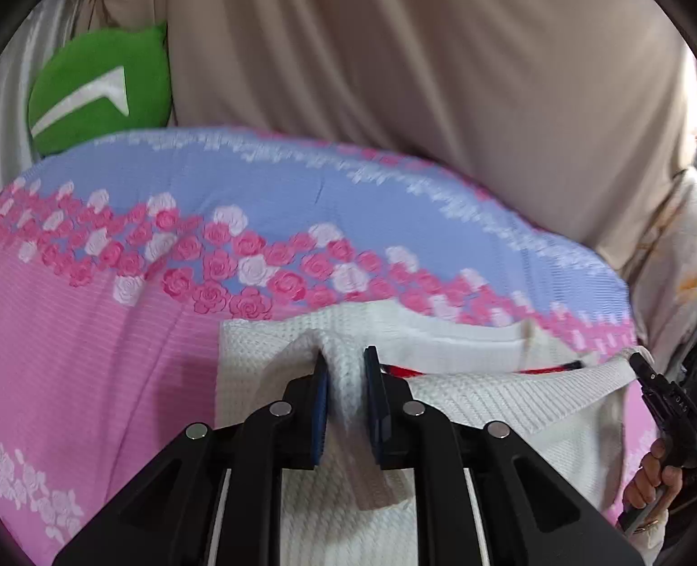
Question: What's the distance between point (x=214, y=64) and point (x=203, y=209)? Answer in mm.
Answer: about 316 millimetres

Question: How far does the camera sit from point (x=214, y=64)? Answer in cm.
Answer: about 32.5 centimetres

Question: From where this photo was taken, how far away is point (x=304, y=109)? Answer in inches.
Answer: about 16.4 inches

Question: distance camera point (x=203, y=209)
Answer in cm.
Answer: about 25.8 centimetres

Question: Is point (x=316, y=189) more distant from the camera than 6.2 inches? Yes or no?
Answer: yes

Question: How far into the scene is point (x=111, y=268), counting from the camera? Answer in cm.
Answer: about 18.8 centimetres

